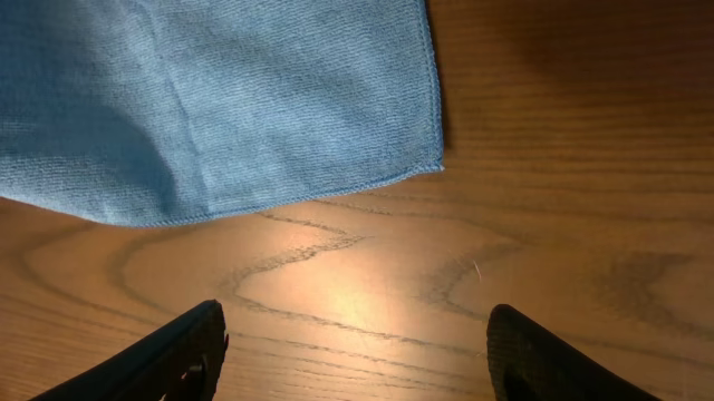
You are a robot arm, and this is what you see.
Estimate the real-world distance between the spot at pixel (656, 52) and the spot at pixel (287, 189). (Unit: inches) 7.6 inches
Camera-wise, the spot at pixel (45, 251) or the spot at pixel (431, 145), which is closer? The spot at pixel (431, 145)
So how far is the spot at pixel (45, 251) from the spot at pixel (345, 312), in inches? 9.6 inches
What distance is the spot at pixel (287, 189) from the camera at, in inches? 8.5 inches
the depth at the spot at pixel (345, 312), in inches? 8.9 inches
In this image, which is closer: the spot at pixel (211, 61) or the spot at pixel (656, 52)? The spot at pixel (656, 52)
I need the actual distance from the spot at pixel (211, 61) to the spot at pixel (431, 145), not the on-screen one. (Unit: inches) 5.4 inches
